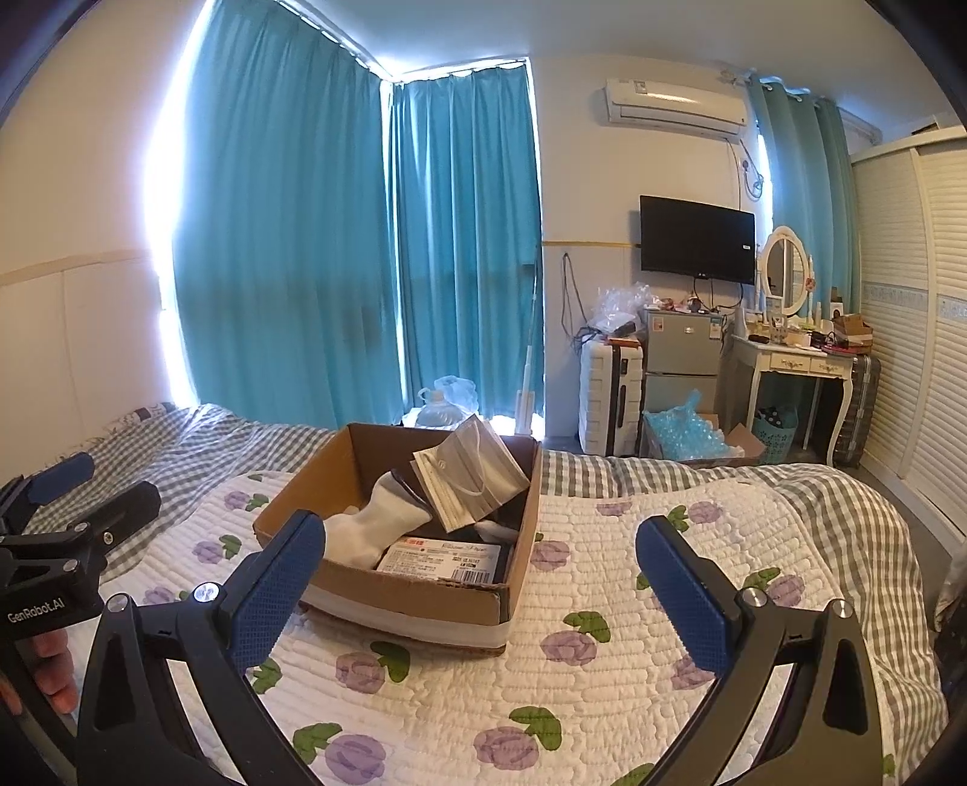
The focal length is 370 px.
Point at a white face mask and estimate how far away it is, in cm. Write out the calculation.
Position in the image: (468, 476)
Opposite edges: (444, 440), (491, 511)
Apparent size = √((491 - 444)² + (511 - 440)²) = 85 px
Actual size ≈ 8.2 cm
Depth = focal length × actual size / apparent size = 370 × 8.2 / 85 = 35.7 cm
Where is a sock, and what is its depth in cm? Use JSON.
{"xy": [357, 539], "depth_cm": 29.1}
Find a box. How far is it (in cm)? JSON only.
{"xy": [441, 612], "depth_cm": 23.3}
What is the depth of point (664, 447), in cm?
135.9
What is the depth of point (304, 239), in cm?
137.5
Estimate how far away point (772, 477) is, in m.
0.364
